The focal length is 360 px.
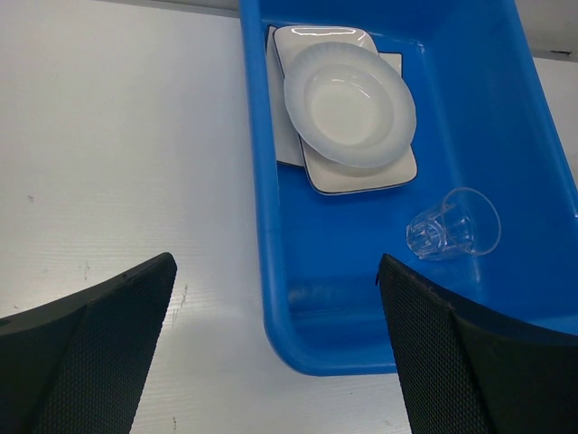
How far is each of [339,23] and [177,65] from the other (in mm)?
258

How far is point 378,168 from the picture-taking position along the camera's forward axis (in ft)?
1.473

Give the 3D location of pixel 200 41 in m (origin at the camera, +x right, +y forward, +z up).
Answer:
(-0.124, 0.493, 0.251)

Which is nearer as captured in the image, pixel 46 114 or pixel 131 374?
pixel 131 374

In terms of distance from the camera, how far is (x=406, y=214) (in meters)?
0.500

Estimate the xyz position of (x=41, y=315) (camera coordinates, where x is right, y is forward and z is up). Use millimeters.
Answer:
(-59, 83, -22)

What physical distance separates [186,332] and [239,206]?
15.8 centimetres

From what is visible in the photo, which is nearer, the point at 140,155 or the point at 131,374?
the point at 131,374

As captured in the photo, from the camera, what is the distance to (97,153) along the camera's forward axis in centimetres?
41.5

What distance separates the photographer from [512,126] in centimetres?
45.6

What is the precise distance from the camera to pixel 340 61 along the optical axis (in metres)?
0.475

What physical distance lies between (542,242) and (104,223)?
51.4 centimetres

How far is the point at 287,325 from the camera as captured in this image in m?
0.275

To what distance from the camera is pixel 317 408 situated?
400mm

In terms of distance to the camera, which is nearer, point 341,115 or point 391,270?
point 391,270

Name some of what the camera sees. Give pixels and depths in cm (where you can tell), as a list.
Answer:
- translucent round dish [351,103]: 47.1 cm
- small clear cup [452,227]

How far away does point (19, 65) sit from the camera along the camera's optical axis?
1.378 feet

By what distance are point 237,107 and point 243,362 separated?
322 mm
